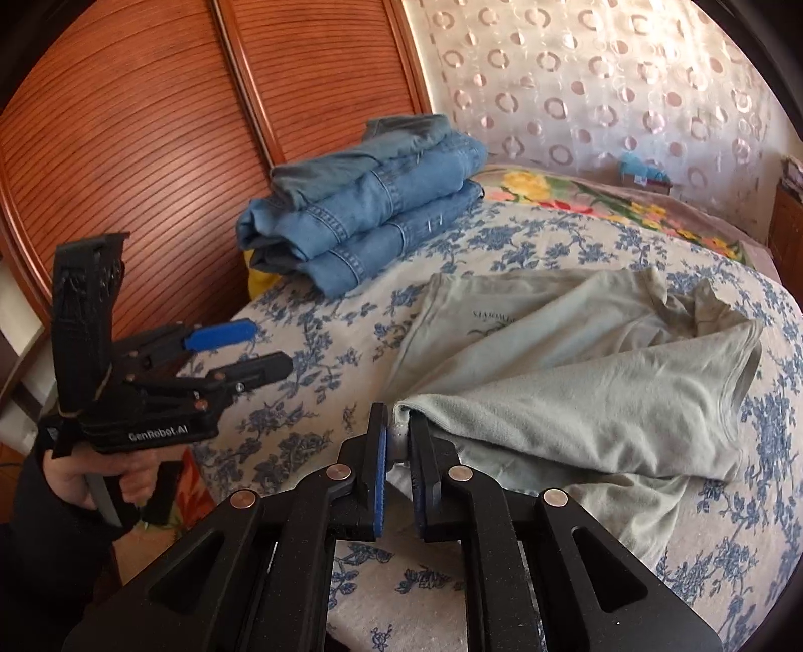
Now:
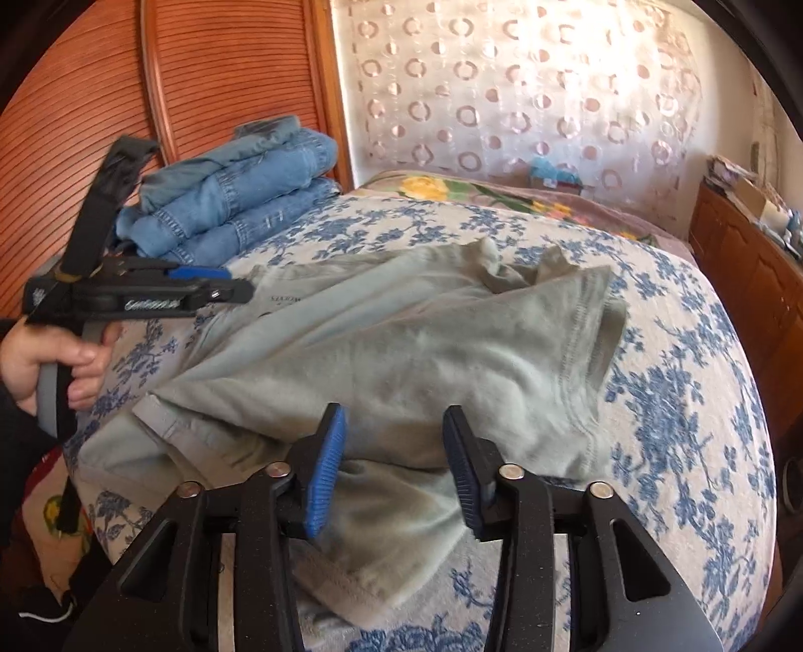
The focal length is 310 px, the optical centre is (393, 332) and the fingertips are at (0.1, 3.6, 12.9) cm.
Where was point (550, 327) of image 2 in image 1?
[724, 364]
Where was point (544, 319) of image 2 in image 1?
[723, 358]
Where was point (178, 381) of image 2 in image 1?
[431, 400]
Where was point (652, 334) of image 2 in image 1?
[766, 364]
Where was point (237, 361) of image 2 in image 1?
[470, 381]
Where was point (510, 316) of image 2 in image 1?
[709, 356]
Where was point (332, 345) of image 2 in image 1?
[582, 372]
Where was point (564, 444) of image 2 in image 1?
[728, 455]
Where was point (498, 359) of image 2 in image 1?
[693, 389]
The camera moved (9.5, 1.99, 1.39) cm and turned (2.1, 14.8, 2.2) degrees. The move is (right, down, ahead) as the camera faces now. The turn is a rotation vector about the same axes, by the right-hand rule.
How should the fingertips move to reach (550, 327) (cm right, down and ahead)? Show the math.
Match in image 1: (724, 364)
Lens distortion: too large to triangulate
Depth ≈ 14.1 cm
Right of the camera ≈ 7.9 cm
Down from the camera ≈ -0.3 cm
From the fingertips = (right, down, depth) - fingertips = (7.9, -0.3, 14.1) - (0.1, 3.6, 12.9) = (7.8, -3.9, 1.2) cm
Between the fingers? no
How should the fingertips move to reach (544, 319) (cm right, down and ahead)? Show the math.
Match in image 1: (723, 358)
Lens distortion: too large to triangulate
Depth ≈ 14.0 cm
Right of the camera ≈ 7.5 cm
Down from the camera ≈ -0.7 cm
From the fingertips = (right, down, depth) - fingertips = (7.5, -0.7, 14.0) - (0.1, 3.6, 12.9) = (7.4, -4.3, 1.1) cm
Between the fingers? no
